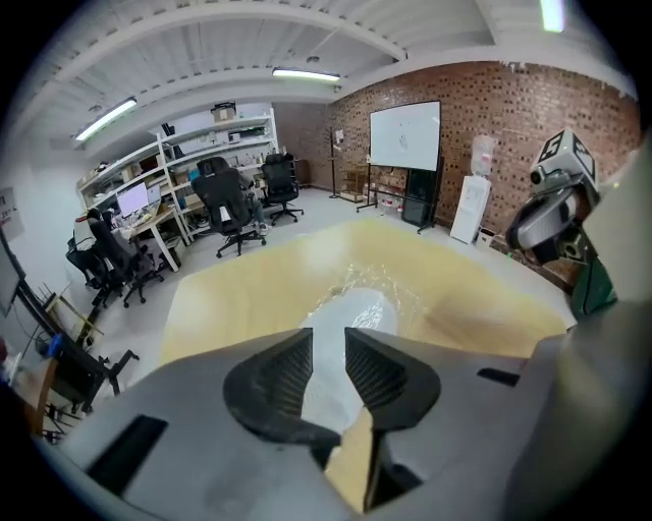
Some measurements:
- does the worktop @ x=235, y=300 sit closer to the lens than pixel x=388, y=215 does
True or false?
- True
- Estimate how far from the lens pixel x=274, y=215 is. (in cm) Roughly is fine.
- About 266 cm from the camera.
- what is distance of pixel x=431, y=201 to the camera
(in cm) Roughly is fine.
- That's 178 cm.
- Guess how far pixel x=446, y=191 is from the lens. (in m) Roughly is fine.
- Looks like 1.84 m.
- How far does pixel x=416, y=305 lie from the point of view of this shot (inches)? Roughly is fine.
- 8 in, roughly.
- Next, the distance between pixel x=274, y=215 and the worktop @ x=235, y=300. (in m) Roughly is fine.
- That's roughly 2.67 m.
